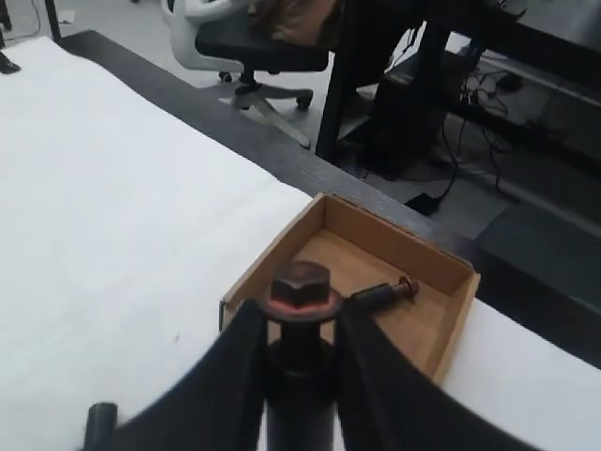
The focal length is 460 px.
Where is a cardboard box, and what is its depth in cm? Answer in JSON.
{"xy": [366, 251], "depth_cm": 43.6}
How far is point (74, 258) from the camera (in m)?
0.385
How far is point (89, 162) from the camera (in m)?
0.474
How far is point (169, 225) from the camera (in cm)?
42.8
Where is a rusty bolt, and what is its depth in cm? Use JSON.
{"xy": [301, 284], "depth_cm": 10.4}
